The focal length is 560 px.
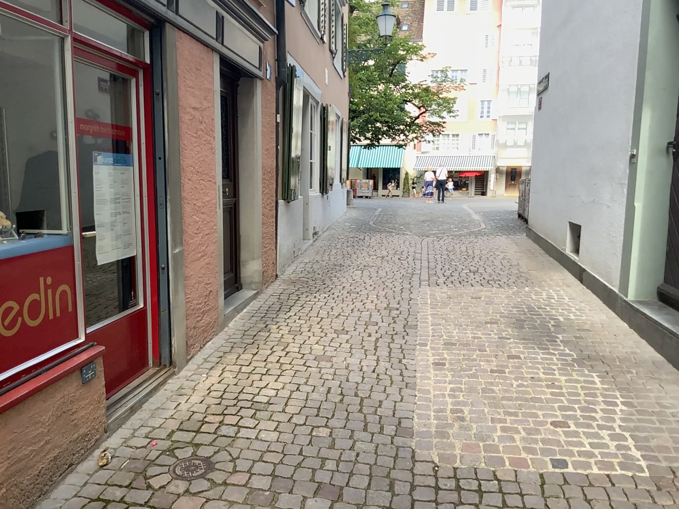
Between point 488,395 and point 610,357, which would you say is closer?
point 488,395

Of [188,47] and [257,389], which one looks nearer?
[257,389]

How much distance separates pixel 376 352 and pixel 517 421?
1.23 meters

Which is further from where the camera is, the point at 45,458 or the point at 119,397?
the point at 119,397

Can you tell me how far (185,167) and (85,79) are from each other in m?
0.78

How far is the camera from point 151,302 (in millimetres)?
3484

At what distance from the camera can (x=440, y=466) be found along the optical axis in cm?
261

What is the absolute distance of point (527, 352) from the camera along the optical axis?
4.00 m

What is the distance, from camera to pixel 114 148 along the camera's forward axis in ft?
10.0

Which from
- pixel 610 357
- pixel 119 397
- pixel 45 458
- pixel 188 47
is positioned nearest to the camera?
pixel 45 458

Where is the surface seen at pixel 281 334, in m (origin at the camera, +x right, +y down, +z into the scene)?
(-0.41, 0.61, 4.35)

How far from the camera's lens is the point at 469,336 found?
4.35 m

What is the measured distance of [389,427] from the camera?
9.75ft

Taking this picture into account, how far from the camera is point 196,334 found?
3.91m

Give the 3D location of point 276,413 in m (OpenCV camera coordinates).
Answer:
(-0.32, 0.87, 3.07)

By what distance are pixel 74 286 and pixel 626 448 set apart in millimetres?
2751

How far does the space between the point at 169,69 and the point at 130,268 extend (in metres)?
1.24

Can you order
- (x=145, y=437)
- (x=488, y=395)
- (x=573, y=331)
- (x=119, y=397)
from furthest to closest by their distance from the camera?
(x=573, y=331) > (x=488, y=395) > (x=119, y=397) > (x=145, y=437)

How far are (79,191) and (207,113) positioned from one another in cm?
142

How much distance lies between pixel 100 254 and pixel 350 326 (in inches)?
87.3

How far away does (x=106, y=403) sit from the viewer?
2814mm

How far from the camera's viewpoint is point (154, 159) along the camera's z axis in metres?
3.37

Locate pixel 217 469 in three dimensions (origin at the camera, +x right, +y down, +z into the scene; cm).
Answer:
(-52, 96, 252)
